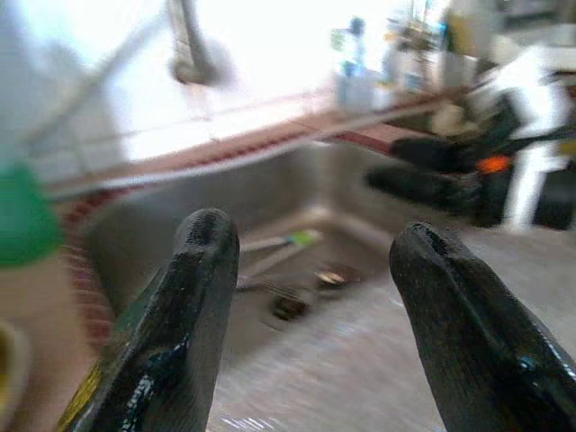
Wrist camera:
the spot at (124,94) z distance from camera ... 18.4 inches
range to the green handle @ (302,239) ... 22.3 inches
distant one of the spot at (269,157), the spot at (80,89) ... the spot at (269,157)
depth excess of the spot at (295,123) over the spot at (161,63) ... 5.4 inches
estimated depth of the spot at (213,259) ... 3.0 inches
camera-to-spot at (35,42) distance ... 15.7 inches
d(the spot at (124,94), the green handle @ (302,239)) ... 12.7 inches
